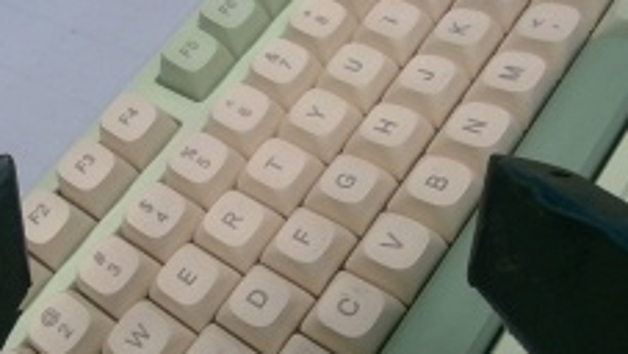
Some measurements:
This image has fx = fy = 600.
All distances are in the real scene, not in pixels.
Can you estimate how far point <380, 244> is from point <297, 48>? Estimated: 2.6 inches.
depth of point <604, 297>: I'd estimate 3.2 inches.
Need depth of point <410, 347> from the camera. Depth: 5.1 inches.
